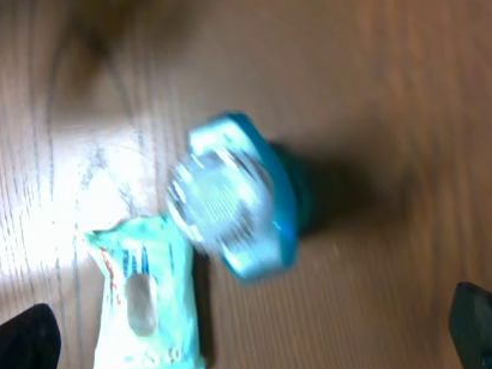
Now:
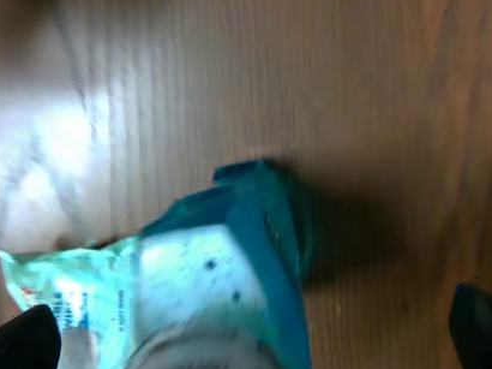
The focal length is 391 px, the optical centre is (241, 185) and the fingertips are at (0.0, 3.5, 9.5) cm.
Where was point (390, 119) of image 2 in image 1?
[348, 105]
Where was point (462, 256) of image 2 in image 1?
[421, 196]
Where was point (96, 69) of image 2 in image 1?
[140, 96]
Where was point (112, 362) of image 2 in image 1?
[167, 303]
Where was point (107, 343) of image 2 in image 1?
[163, 286]
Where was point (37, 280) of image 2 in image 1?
[110, 243]
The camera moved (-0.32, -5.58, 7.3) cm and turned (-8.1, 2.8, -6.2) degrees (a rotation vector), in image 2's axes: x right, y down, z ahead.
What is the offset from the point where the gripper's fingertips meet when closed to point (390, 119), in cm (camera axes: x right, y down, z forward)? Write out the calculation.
Same point in image 1: (348, 105)
Lens distortion: small
Without the rotation = (348, 105) rotated by (8.1, -2.8, 6.2) degrees = (343, 58)
Shift in y = 58 - 119 = -61 px
Pixels from centre = 58 - 185 = -127 px
Depth = (focal length * move down - pixels from centre * move ahead) / shift = (391 * (-5.58) - (-127) * 7.3) / (-61) = (-2181.78 - (-927.1)) / (-61) = -1254.68 / (-61) = 20.6 cm
Right of the camera = (x - centre x) * depth / focal length = (390 - 241) * 20.6 / 391 = 7.9 cm
Down from the camera = (y - centre y) * depth / focal length = (119 - 185) * 20.6 / 391 = -3.5 cm
Offset = (right, down, depth) - fingertips = (7.9, -3.5, 20.6) - (0.0, 3.5, 9.5) = (7.9, -7.0, 11.1) cm
Is that point where the fingertips would close? no
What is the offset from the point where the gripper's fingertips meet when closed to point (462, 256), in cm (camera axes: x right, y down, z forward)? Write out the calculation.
Same point in image 1: (421, 196)
Lens distortion: small
Without the rotation = (421, 196) rotated by (8.1, -2.8, 6.2) degrees = (400, 159)
Shift in y = 159 - 256 = -97 px
Pixels from centre = 159 - 185 = -26 px
Depth = (focal length * move down - pixels from centre * move ahead) / shift = (391 * (-5.58) - (-26) * 7.3) / (-97) = (-2181.78 - (-189.8)) / (-97) = -1991.98 / (-97) = 20.5 cm
Right of the camera = (x - centre x) * depth / focal length = (462 - 241) * 20.5 / 391 = 11.6 cm
Down from the camera = (y - centre y) * depth / focal length = (256 - 185) * 20.5 / 391 = 3.7 cm
Offset = (right, down, depth) - fingertips = (11.6, 3.7, 20.5) - (0.0, 3.5, 9.5) = (11.6, 0.2, 11.0) cm
Is that point where the fingertips would close? no
